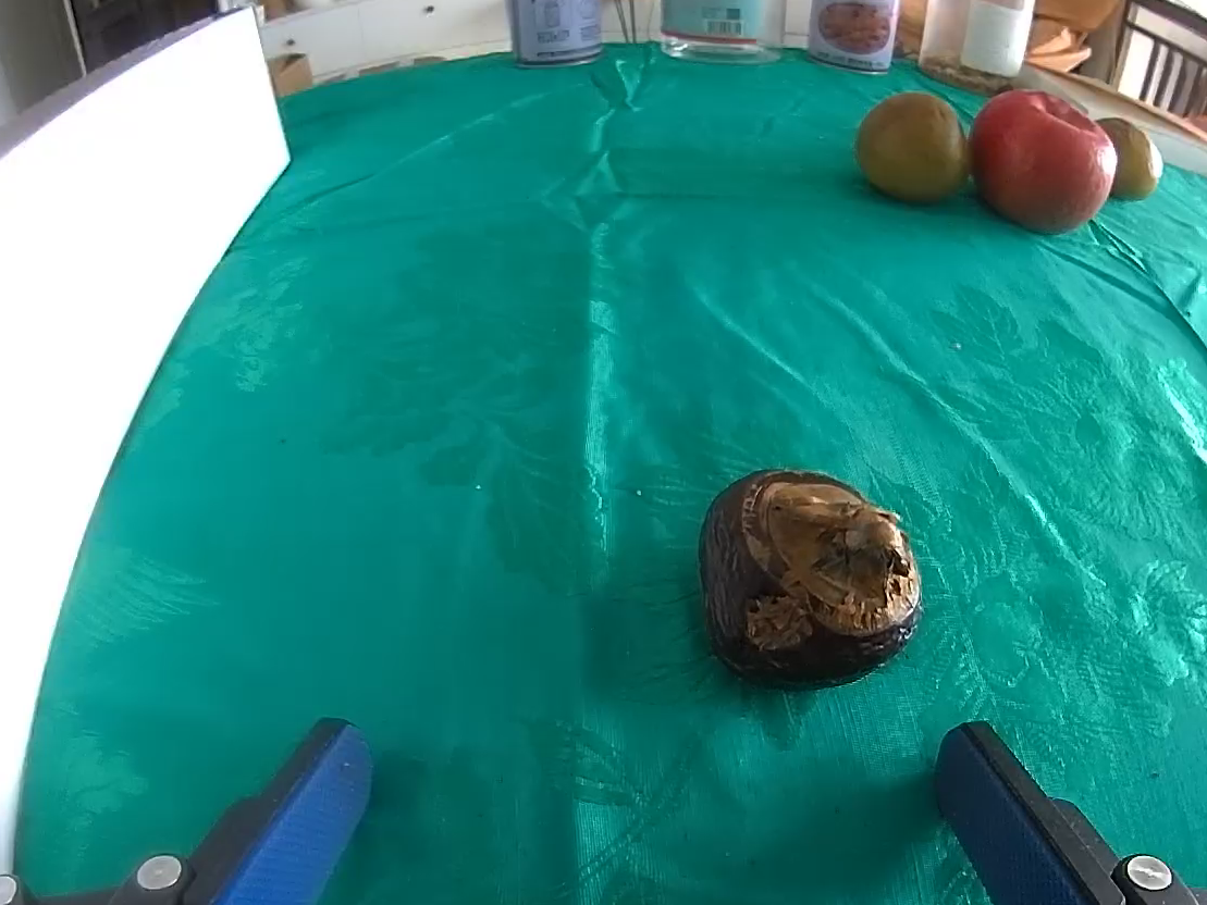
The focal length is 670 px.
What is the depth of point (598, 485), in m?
0.15
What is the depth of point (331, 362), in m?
0.18
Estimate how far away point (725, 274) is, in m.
0.20
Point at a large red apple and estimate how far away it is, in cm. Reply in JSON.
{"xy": [1044, 163], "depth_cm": 20.4}
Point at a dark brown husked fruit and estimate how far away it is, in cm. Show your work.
Location: (809, 575)
Edges: (700, 578), (919, 578)
Apparent size = 919 - 700 = 219 px
True size ≈ 3.8 cm
Distance = focal length · true size / apparent size = 670 · 3.8 / 219 = 11.6 cm
